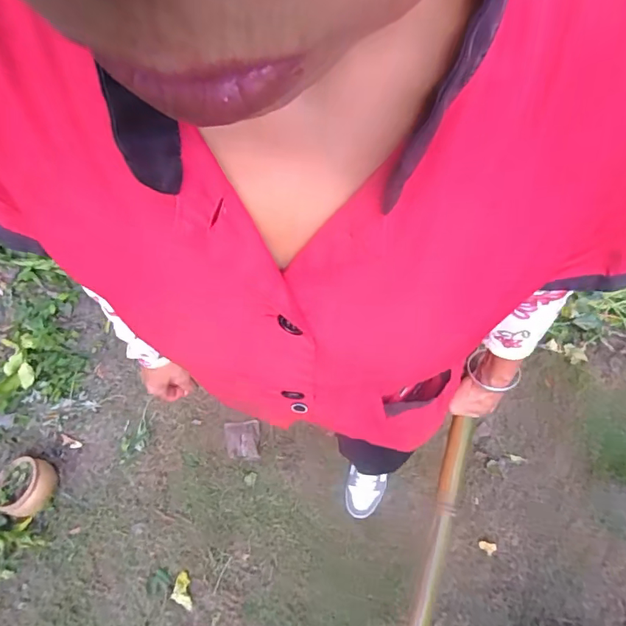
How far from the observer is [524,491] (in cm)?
112.6

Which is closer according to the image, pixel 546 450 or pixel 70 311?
pixel 546 450

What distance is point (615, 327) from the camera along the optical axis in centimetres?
129.2

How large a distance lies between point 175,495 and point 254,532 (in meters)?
0.214

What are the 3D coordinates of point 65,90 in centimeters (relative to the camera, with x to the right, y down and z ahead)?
(-10.6, -9.5, 20.3)

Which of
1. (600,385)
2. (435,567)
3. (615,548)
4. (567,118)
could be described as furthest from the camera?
(600,385)

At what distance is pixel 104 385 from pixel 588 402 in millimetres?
1258

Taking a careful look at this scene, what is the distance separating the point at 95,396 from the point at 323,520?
676 millimetres

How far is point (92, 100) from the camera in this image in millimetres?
206

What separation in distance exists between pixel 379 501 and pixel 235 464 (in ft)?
1.190

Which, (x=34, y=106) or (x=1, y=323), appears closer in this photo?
(x=34, y=106)

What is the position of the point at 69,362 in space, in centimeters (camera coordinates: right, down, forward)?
(-65.7, 13.4, 127.7)

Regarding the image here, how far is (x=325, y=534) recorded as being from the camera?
1114 mm

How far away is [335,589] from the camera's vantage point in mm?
1066

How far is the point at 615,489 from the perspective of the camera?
3.639ft

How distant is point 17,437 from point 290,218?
1295 millimetres

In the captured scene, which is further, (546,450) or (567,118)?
(546,450)

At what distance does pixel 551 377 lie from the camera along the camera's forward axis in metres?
1.211

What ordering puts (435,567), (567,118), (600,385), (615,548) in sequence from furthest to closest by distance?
(600,385), (615,548), (435,567), (567,118)

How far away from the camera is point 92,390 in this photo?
1267 millimetres

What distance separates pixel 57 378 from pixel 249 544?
0.660 m

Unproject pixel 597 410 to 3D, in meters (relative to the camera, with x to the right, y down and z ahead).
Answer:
(0.714, 0.245, 1.189)

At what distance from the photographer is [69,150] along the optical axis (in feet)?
0.719
